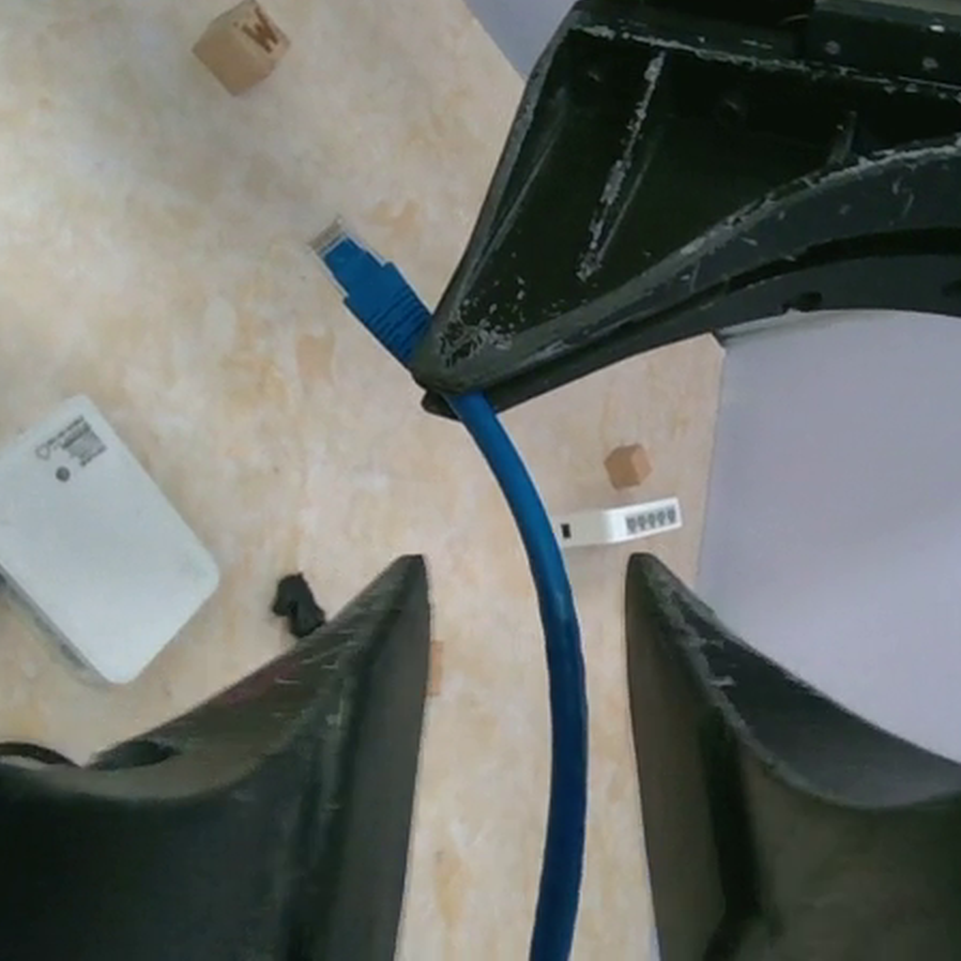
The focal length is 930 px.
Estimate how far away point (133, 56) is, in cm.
43.8
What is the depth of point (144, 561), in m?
0.386
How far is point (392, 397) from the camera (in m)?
0.555
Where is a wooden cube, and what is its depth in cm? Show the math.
Location: (240, 50)
Edges: (212, 73), (271, 21)
Size in the image = √((271 − 212)² + (73 − 21)²) = 79 px
Real size ≈ 4.0 cm
Distance from the camera = focal length × real size / size in the image = 930 × 4.0 / 79 = 47.1 cm
